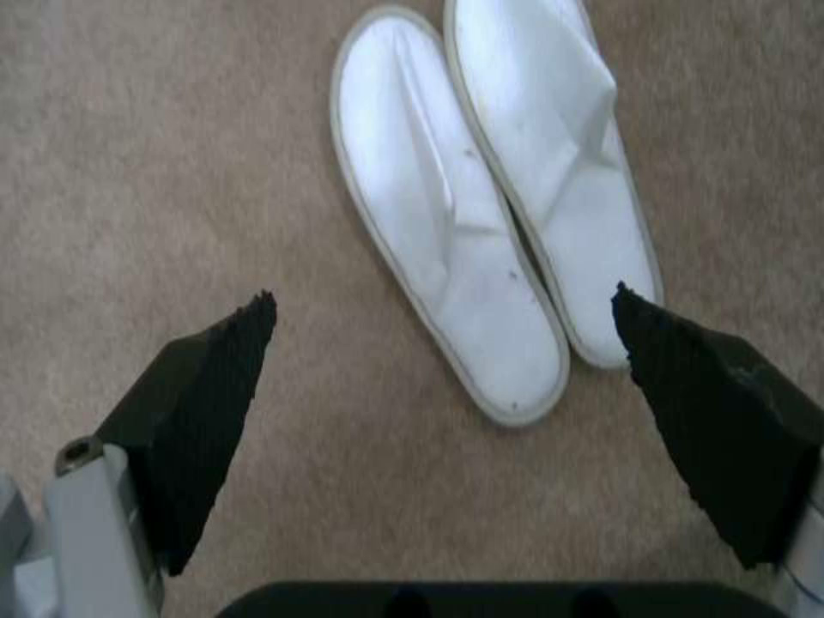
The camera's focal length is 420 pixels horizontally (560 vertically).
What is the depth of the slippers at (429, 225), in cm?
31.9
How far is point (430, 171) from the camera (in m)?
0.29
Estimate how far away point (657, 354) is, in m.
0.10
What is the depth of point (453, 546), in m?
0.36
